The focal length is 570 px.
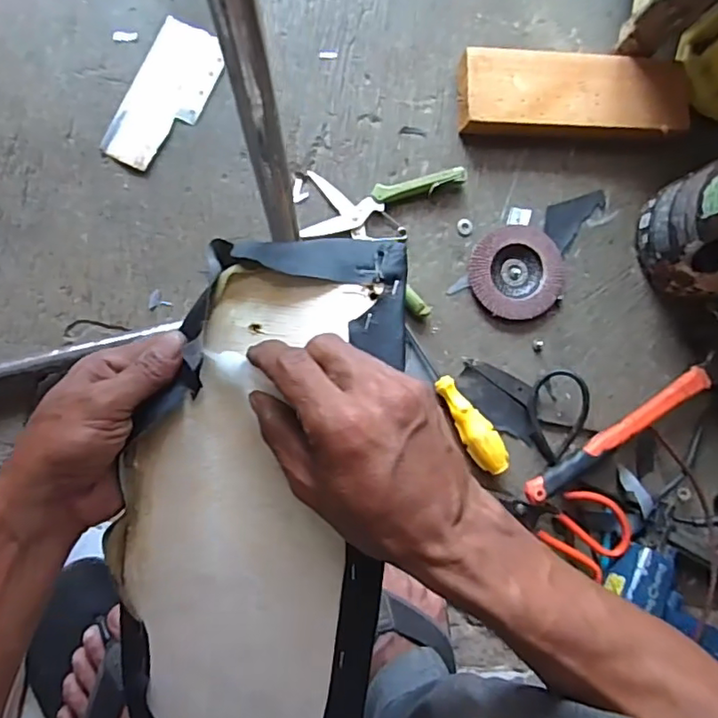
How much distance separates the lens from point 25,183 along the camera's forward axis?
0.543m

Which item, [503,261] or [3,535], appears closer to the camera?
[3,535]

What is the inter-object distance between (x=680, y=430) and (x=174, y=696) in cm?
54.0

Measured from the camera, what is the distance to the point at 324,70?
58.4 centimetres

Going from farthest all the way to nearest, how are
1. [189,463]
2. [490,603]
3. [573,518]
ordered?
[573,518]
[189,463]
[490,603]

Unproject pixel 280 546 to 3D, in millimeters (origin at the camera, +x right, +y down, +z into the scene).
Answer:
(-48, 113, 348)

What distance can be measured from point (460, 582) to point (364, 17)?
1.844 feet

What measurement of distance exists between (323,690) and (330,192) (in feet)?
1.427

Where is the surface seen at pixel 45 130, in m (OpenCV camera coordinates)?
(-0.305, -0.223, 0.547)

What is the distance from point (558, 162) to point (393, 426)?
1.549ft

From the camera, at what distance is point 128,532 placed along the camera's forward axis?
361 millimetres

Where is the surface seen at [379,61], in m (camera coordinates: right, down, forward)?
(0.022, -0.310, 0.592)

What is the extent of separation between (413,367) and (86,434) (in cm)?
34.8

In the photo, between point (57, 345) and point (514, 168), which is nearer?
point (57, 345)

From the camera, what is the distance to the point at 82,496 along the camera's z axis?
0.328 metres

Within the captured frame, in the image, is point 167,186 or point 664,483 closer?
point 167,186

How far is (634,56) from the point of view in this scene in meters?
0.599

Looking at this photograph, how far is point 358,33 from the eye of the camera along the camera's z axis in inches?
23.23

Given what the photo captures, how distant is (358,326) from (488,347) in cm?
28.0

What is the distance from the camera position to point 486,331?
594 mm

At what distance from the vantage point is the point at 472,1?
23.86 inches

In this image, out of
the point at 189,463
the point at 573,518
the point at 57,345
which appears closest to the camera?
the point at 189,463

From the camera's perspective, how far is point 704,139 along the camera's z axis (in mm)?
653
